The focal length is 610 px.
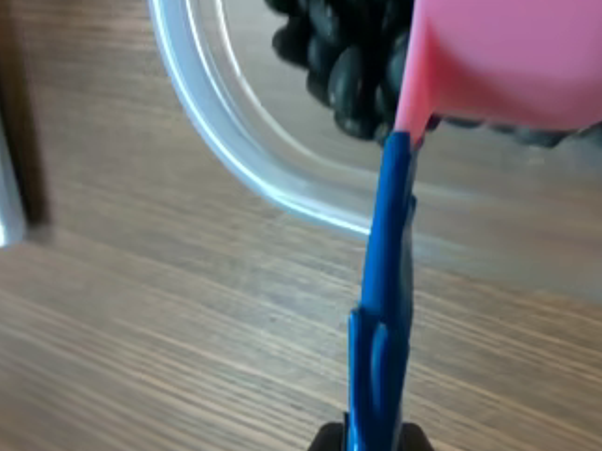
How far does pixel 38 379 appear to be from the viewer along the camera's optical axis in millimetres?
346

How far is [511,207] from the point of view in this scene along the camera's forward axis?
15.9 cm

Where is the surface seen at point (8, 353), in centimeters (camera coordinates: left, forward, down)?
(16.1, 35.6, 7.1)

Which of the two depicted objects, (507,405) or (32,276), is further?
(32,276)

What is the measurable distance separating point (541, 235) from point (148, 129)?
148mm

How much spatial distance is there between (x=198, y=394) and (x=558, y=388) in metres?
0.156

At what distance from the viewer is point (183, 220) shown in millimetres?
237

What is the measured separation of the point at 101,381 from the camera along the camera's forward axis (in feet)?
1.012

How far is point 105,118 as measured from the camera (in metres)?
0.245

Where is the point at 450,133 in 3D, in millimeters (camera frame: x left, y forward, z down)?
(-41, 163, -25)

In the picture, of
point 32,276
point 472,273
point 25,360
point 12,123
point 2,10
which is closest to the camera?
point 472,273

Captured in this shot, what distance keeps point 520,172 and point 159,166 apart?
138 mm

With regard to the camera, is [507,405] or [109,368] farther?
[109,368]

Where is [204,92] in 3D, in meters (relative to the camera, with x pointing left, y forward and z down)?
(0.017, 0.112, -0.024)

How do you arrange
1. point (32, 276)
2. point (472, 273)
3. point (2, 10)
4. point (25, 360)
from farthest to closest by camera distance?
point (25, 360)
point (32, 276)
point (2, 10)
point (472, 273)

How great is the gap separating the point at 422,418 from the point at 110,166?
0.155 metres

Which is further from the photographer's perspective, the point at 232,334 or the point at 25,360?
the point at 25,360

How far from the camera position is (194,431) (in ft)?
0.907

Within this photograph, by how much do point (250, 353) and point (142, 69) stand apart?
0.369 ft

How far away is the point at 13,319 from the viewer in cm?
33.9

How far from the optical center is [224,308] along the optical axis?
0.239 meters

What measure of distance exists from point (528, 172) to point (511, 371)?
0.061 metres

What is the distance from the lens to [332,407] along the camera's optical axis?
0.222 metres
